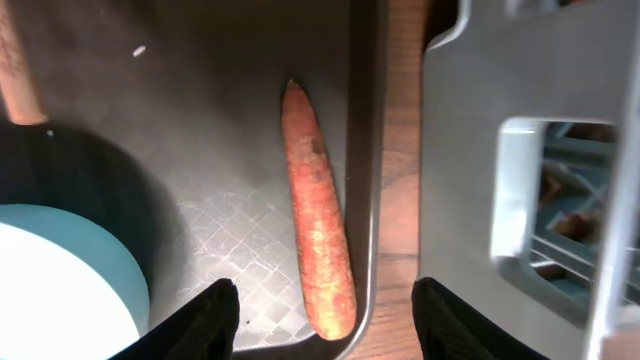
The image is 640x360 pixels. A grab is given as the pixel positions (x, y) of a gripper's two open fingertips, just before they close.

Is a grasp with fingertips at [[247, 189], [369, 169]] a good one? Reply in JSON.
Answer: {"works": false, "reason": "blocked"}

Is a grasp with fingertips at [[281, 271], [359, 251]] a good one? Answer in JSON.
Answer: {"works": true}

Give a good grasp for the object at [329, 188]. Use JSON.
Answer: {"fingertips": [[282, 241], [354, 229]]}

